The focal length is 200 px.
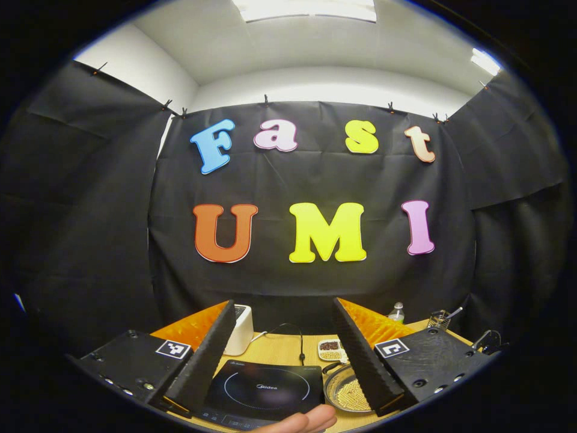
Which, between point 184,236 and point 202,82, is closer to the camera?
point 184,236

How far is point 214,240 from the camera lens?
817 mm

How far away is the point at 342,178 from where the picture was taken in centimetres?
85.7

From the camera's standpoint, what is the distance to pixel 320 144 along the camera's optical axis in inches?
35.58

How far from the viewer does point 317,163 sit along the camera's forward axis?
2.909 feet

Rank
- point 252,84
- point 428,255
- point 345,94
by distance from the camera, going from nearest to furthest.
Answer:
1. point 428,255
2. point 345,94
3. point 252,84

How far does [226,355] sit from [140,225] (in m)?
0.751

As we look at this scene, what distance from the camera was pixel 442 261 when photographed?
673 mm

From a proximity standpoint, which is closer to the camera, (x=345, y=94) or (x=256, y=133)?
(x=256, y=133)

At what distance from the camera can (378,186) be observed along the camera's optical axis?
824 millimetres

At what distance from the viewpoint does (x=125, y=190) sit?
663mm

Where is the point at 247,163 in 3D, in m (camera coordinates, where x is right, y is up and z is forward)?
(-0.197, 0.291, 0.887)

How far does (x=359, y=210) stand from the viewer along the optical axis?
32.15 inches

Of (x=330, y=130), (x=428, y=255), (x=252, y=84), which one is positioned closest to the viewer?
(x=428, y=255)

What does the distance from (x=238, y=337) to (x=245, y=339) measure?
6.7cm

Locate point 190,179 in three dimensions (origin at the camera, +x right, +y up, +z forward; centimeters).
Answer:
(-50.0, 21.5, 87.1)

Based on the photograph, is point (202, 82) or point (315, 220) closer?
point (315, 220)

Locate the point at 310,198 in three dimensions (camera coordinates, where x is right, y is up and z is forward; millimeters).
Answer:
(99, 93, 853)

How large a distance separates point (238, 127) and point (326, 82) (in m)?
1.198

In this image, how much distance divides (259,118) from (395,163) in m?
0.780

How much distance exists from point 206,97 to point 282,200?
1.924 meters

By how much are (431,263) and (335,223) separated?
0.529 metres

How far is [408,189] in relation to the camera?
0.791 m
